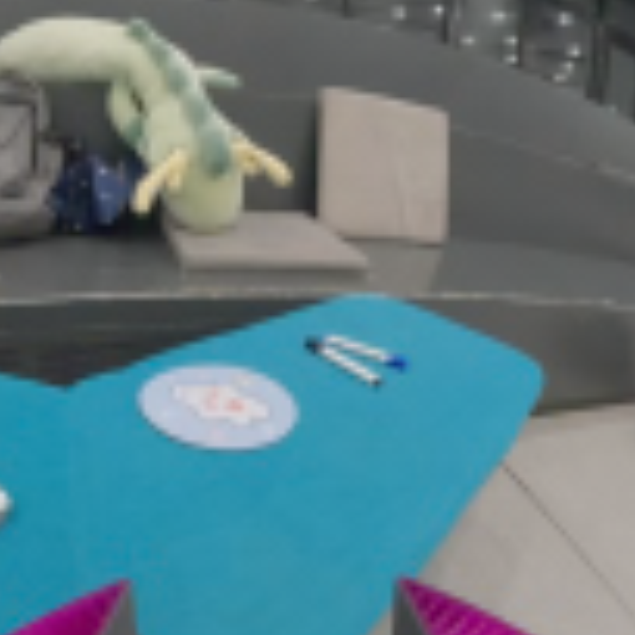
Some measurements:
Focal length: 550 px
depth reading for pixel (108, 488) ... 1.6 ft.
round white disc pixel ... (214, 407)
